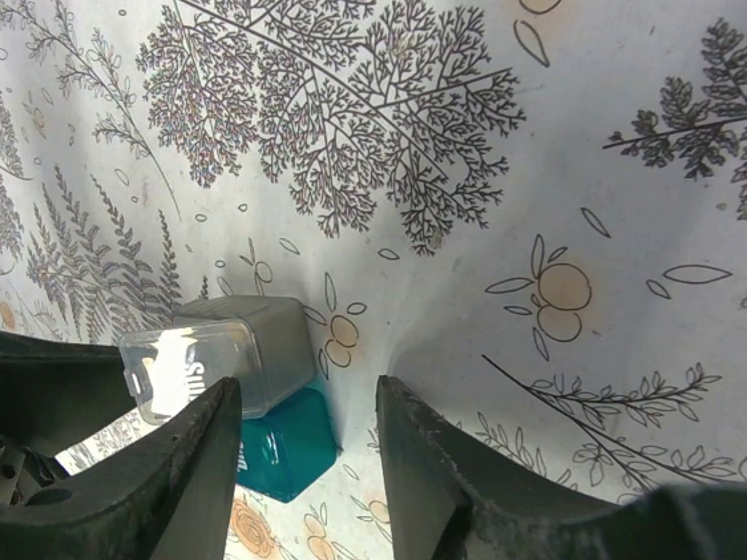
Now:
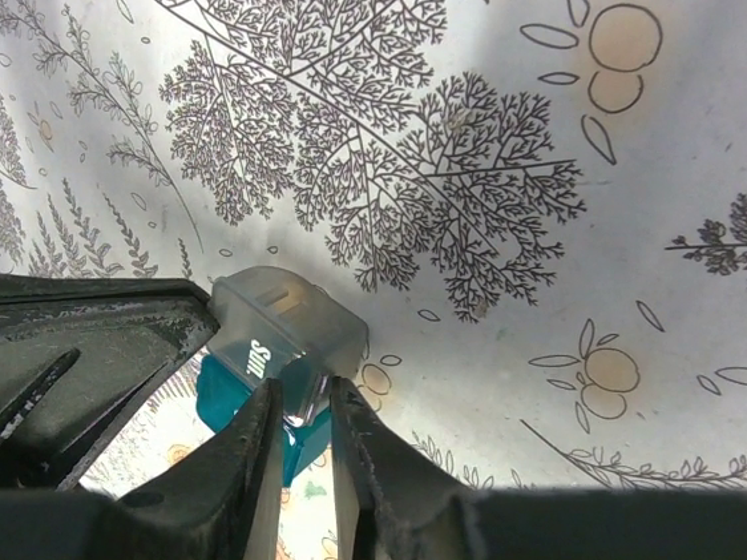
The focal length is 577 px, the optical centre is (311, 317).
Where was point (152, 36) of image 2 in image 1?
[127, 7]
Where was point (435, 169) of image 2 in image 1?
[384, 99]
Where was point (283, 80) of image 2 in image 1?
[244, 31]
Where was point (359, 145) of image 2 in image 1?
[314, 86]
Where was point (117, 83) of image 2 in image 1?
[99, 59]
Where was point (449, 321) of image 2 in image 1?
[408, 257]
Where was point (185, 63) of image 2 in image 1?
[157, 29]
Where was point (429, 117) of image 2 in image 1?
[376, 47]
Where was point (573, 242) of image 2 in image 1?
[516, 155]
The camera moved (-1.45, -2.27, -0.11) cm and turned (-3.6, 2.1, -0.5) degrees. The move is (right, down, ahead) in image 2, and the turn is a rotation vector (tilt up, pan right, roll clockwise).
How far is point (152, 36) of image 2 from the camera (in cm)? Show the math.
Match in image 1: (127, 7)
Lens distortion: small
Corrected for the turn = (127, 7) rotated by (3.6, -2.1, 0.5) degrees = (99, -48)
Parallax in y = -48 − 36 = -84 px
Pixels from centre = -48 − 317 = -365 px
Depth = (focal length × move down − pixels from centre × move ahead) / parallax = (577 × (-2.27) − (-365) × (-0.11)) / (-84) = (-1309.79 − 40.15) / (-84) = -1349.94 / (-84) = 16.1 cm
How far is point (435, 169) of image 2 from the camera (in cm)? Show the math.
Match in image 1: (384, 99)
Lens distortion: small
Corrected for the turn = (384, 99) rotated by (3.6, -2.1, 0.5) degrees = (366, 58)
Parallax in y = 58 − 169 = -111 px
Pixels from centre = 58 − 317 = -259 px
Depth = (focal length × move down − pixels from centre × move ahead) / parallax = (577 × (-2.27) − (-259) × (-0.11)) / (-111) = (-1309.79 − 28.49) / (-111) = -1338.28 / (-111) = 12.1 cm
